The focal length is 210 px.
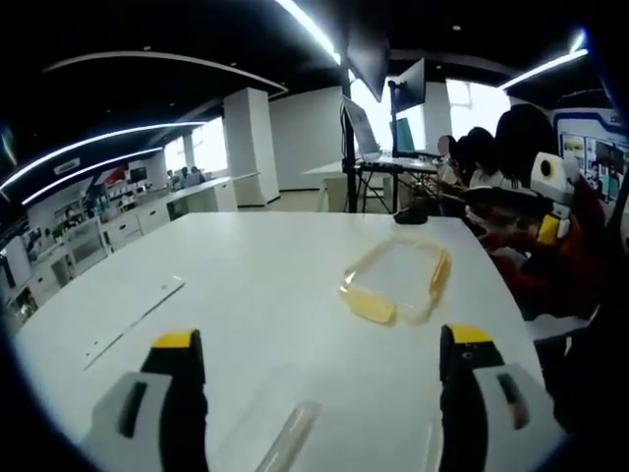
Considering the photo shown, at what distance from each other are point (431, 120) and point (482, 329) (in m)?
5.047

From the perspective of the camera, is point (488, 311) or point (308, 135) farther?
point (308, 135)

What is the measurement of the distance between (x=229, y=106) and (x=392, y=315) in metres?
4.881

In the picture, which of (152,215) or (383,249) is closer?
(383,249)

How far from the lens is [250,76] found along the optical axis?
113.12 inches

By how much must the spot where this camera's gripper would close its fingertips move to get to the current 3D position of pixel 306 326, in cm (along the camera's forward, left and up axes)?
(11.5, 1.2, -6.2)

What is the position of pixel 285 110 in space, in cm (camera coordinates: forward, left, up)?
(454.0, 82.9, 316.7)

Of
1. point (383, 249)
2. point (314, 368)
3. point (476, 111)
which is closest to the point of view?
point (314, 368)

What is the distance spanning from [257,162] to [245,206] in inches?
37.90

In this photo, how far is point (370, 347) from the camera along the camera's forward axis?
0.199m

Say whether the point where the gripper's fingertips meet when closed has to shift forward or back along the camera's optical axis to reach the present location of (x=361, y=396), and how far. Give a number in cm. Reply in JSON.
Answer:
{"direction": "forward", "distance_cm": 2.0}

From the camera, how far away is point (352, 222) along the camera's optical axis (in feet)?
1.840

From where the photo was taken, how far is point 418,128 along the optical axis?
3898 mm

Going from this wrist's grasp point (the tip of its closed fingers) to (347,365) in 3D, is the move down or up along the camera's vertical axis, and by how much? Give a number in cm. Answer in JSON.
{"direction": "down", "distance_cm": 8.2}

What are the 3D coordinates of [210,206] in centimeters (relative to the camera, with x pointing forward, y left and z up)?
(267.2, 153.6, 41.0)

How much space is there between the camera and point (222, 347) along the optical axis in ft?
0.684

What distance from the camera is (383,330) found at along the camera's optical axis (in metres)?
0.218

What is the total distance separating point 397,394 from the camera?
0.454 feet

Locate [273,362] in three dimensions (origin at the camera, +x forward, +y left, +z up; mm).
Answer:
(191, 48, -137)

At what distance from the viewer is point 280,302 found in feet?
0.941

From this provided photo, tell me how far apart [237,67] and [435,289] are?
405.2 cm

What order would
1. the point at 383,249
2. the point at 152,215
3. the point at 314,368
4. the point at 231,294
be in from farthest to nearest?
the point at 152,215 → the point at 383,249 → the point at 231,294 → the point at 314,368

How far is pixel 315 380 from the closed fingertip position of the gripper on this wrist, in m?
0.101

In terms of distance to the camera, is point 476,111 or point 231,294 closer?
point 231,294

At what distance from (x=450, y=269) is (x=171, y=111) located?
5331 millimetres

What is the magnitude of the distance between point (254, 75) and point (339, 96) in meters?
2.075

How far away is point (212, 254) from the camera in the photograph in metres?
0.461
